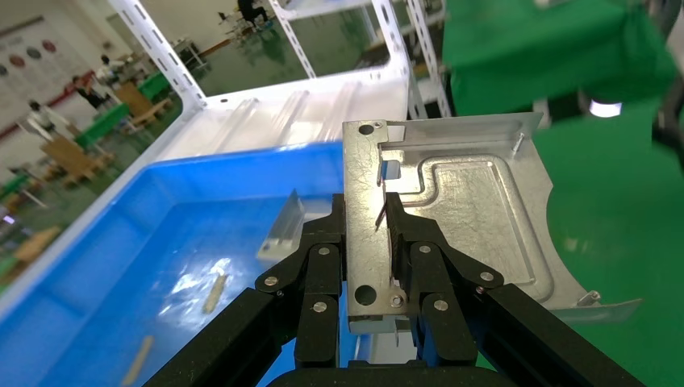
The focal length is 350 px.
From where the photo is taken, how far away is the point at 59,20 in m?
5.248

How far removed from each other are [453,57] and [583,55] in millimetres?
396

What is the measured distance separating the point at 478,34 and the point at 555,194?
844 mm

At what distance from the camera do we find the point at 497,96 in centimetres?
122.9

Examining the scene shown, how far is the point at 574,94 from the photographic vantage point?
118.1cm

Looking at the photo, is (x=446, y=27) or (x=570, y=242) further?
(x=446, y=27)

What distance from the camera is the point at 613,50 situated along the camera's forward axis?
3.538ft

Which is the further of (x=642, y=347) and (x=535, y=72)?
(x=535, y=72)

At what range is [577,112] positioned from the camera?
1.212 meters

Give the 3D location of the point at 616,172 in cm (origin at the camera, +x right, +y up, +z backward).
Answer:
(47.1, 4.4, -59.8)

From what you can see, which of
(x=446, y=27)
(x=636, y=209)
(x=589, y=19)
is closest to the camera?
(x=636, y=209)

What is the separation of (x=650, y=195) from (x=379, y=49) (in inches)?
51.71

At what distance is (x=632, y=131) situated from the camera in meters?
0.644

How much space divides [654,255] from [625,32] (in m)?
0.906

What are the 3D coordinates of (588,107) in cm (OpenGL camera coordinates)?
(84.0, 30.9, -119.0)

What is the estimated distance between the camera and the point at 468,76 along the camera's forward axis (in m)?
1.199

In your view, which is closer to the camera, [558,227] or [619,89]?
[558,227]

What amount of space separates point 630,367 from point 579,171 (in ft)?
1.133

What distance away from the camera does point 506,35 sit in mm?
1138

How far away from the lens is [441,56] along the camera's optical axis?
1.301 m

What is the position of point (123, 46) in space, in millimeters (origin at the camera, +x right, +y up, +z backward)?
(-3770, 2612, -5982)

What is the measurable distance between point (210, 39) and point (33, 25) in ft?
7.813

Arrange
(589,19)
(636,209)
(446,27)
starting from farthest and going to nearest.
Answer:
(446,27) > (589,19) > (636,209)
